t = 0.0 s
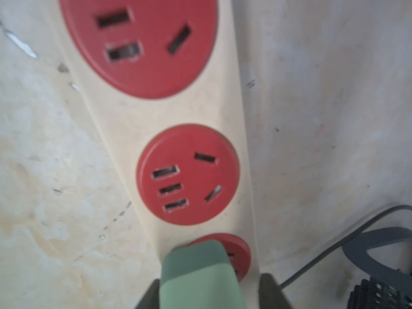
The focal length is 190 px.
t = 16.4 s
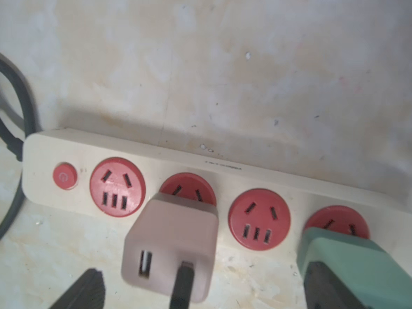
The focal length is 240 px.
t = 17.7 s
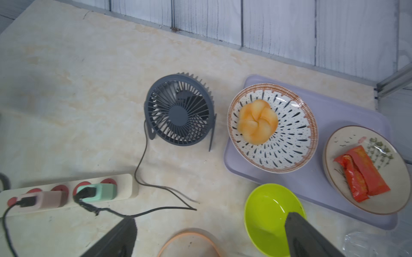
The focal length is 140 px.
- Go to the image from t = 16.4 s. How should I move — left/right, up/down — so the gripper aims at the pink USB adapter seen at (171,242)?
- 0.4 in to the left and 0.1 in up
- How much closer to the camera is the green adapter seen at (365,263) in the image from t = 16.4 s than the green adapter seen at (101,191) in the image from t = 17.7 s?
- 4.8 in
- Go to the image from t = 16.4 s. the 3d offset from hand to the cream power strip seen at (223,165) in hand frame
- 0.7 in to the right, 0.2 in up and 2.6 in forward
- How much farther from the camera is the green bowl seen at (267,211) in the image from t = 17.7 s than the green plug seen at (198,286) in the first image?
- 8.9 in
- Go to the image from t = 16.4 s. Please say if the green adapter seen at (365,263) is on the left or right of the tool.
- right
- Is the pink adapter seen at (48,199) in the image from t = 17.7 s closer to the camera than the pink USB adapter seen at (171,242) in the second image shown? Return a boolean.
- false
